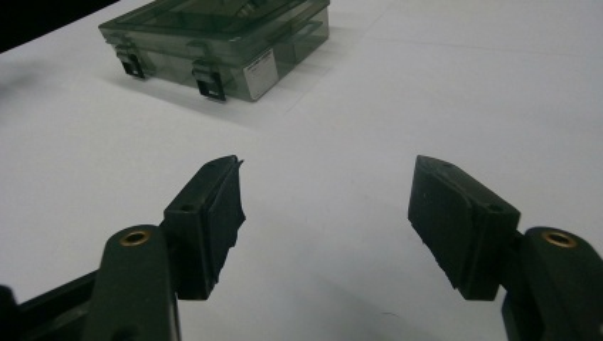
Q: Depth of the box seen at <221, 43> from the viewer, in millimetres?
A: About 217mm from the camera.
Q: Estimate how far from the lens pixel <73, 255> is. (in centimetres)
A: It's 17.4cm away.
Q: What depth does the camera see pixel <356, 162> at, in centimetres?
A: It's about 18.8cm away.
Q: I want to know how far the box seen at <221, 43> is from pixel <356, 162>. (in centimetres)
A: About 12.7cm.
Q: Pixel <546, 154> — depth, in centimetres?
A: 16.9cm.
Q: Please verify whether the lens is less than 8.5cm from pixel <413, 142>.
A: No
